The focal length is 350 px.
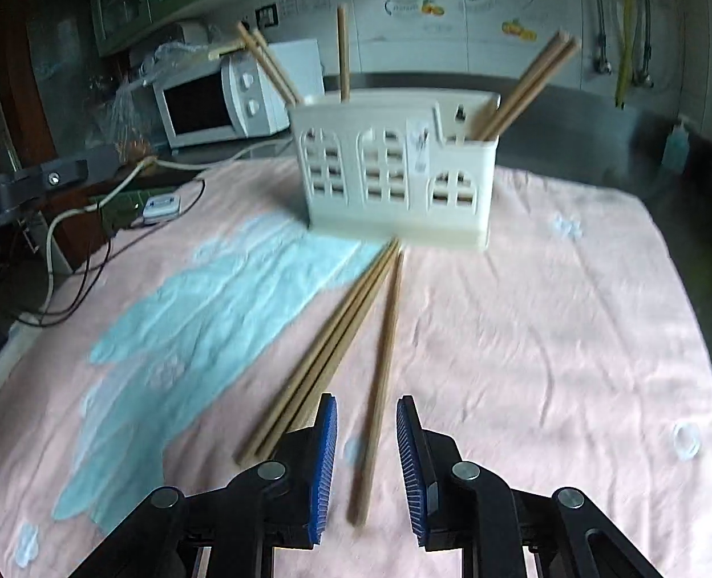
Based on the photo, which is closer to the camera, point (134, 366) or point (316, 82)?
point (134, 366)

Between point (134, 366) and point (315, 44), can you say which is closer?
point (134, 366)

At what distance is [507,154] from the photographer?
59.2cm

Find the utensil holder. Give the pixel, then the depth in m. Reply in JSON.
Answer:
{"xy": [398, 181], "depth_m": 0.307}

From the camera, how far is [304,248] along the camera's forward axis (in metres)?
0.36

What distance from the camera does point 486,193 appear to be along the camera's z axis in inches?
11.42

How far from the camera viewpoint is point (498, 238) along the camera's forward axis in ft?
1.12

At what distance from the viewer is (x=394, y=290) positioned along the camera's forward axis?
0.29 metres

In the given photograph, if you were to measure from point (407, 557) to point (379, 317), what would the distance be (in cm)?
17.5

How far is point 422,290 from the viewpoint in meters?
0.29

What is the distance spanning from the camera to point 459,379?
0.717 feet

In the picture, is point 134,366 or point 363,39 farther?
point 363,39

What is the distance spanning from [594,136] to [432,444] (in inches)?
41.02

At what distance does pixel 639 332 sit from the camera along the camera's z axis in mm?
220

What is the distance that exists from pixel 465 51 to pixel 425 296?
0.90 m

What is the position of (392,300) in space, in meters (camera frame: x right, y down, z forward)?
(0.029, 0.009, 0.280)

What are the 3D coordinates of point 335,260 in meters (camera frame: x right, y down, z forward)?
(-0.019, -0.027, 0.338)

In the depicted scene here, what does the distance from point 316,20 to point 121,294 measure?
102.8 cm
